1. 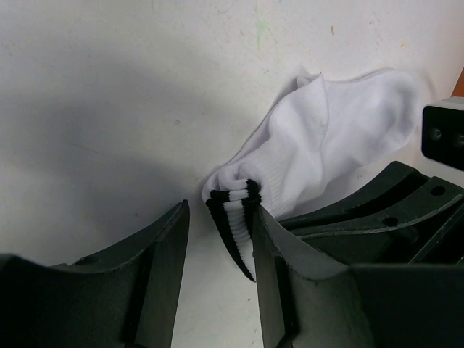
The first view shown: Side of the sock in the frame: right.
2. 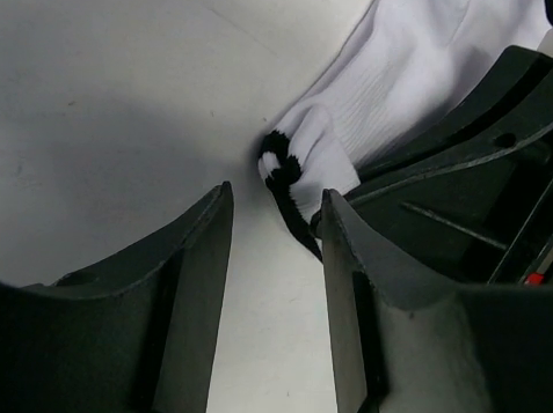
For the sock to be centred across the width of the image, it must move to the left.
